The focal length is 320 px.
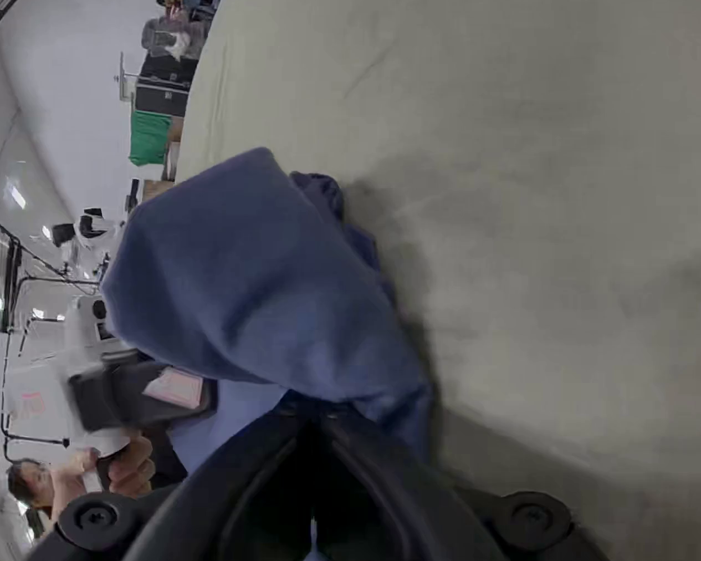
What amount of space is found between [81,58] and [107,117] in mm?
2374

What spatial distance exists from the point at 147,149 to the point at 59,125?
3.07 m

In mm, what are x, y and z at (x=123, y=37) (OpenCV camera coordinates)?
(-4634, -5077, 4048)

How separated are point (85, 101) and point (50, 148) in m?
2.77

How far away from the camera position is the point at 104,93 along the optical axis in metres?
5.35

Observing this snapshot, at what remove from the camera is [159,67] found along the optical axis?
3.80m

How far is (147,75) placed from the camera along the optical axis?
3674 millimetres

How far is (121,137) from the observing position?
23.626 feet

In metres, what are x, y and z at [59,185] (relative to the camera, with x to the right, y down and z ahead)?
(-9.941, -3.156, 7.333)

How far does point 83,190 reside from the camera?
799.5cm

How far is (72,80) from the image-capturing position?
4484 mm

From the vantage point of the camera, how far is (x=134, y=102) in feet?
12.87

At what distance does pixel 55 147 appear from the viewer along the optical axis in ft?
20.74

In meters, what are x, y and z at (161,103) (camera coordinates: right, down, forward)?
(-3.186, -3.021, 4.164)

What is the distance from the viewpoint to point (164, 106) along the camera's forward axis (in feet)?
13.85

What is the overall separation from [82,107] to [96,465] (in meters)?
9.93
